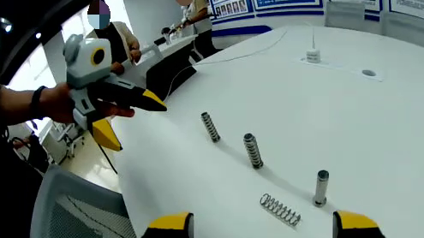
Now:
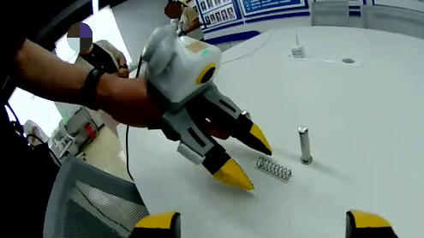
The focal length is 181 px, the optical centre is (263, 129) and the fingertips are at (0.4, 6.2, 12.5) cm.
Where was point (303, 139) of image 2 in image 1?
[321, 184]
